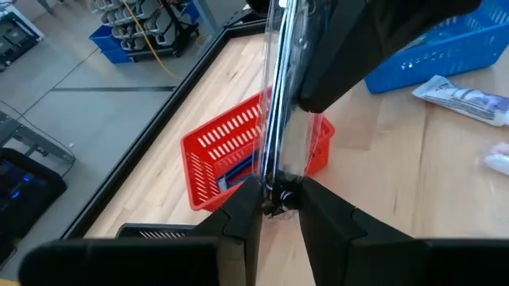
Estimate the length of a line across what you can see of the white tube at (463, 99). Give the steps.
True size ≈ 2.3 cm
Edge pixels: (459, 112), (467, 89)
Size in the image = √((467 - 459)² + (112 - 89)²) = 24 px
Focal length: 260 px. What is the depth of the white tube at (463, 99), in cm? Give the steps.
Depth = focal length · true size / size in the image = 260 · 2.3 / 24 = 24.9 cm
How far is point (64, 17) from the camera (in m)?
5.223
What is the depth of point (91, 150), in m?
2.250
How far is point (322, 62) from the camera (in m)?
0.086
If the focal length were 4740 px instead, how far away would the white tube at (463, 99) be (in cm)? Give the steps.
Depth = focal length · true size / size in the image = 4740 · 2.3 / 24 = 454.2 cm
